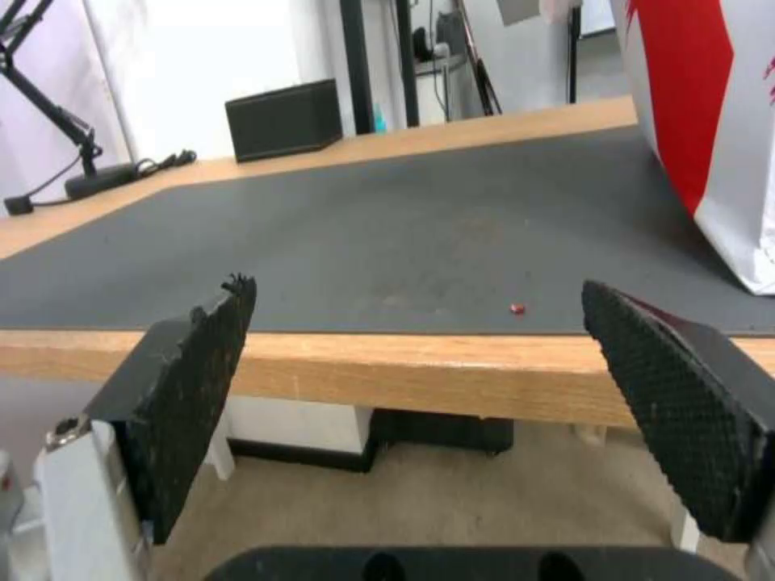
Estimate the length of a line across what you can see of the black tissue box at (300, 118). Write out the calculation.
Physical span ~ 23.3 cm
Endpoints: (231, 132), (339, 111)
Apparent span = sqrt((339 - 231)**2 + (132 - 111)**2) = 110 px
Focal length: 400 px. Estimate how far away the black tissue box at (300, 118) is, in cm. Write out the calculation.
Distance = focal length * physical span / apparent span = 400 * 23.3 / 110 = 84.7 cm
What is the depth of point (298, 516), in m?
1.14
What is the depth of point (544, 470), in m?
1.11
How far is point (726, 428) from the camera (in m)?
0.07
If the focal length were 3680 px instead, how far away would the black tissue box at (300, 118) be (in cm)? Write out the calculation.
Distance = focal length * physical span / apparent span = 3680 * 23.3 / 110 = 779.5 cm
